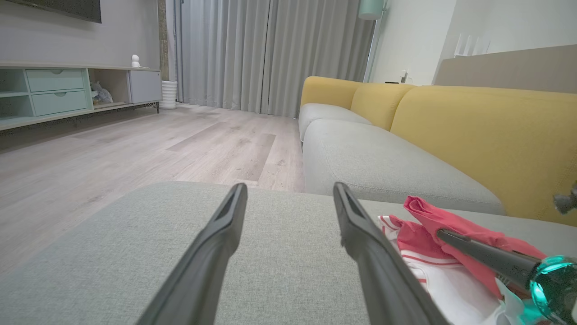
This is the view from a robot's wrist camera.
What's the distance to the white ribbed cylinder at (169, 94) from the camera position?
2.84 metres.
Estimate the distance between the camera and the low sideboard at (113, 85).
2.07 metres.
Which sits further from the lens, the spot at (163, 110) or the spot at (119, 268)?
The spot at (163, 110).
